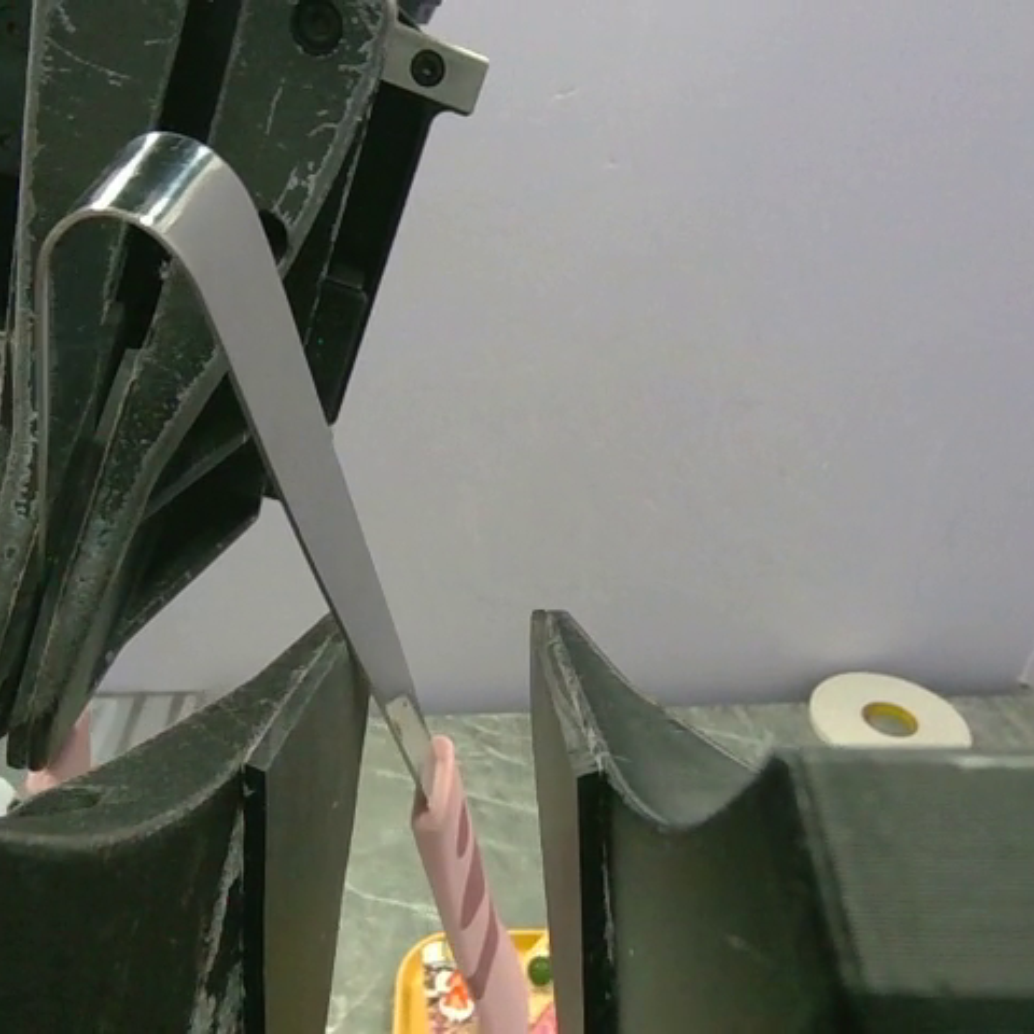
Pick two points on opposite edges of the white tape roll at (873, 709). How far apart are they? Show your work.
Physical span ≈ 12.1 cm
Opposite edges: (808, 708), (957, 711)
Span in the image = √((957 - 808)² + (711 - 708)²) = 149 px
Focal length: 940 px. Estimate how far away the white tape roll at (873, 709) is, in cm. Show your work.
Depth = focal length · physical span / span in the image = 940 · 12.1 / 149 = 76.3 cm
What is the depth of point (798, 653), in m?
0.788
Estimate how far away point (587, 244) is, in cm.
61.4
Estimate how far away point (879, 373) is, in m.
0.677
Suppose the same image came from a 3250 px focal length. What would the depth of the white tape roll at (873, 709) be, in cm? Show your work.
Depth = focal length · physical span / span in the image = 3250 · 12.1 / 149 = 263.9 cm
